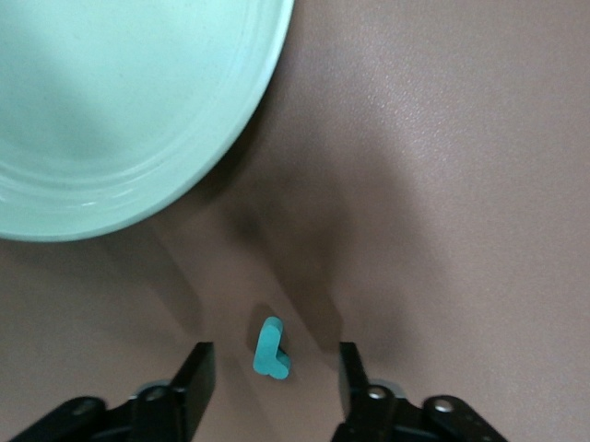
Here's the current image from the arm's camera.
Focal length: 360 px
Where in the image do you see the pale mint-green plate, and how far from the camera (in cm)?
(120, 110), 14 centimeters
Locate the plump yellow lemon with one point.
I don't see the plump yellow lemon anywhere in the frame.
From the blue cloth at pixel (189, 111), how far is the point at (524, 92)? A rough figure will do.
I'd need a view that shows the blue cloth, and this one doesn't.
